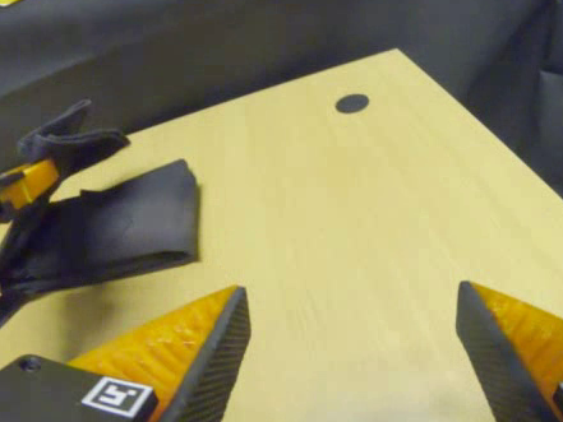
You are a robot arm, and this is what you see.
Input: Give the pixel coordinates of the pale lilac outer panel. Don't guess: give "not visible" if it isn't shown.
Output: not visible
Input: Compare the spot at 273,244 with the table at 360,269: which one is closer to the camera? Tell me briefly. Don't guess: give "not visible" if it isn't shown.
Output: The table at 360,269, I think.
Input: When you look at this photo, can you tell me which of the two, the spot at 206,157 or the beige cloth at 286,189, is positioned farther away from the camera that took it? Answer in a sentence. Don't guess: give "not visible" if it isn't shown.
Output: not visible
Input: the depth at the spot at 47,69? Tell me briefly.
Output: Roughly 641 millimetres.
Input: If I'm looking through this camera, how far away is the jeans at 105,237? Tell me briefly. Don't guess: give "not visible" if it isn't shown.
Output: 478 millimetres from the camera.
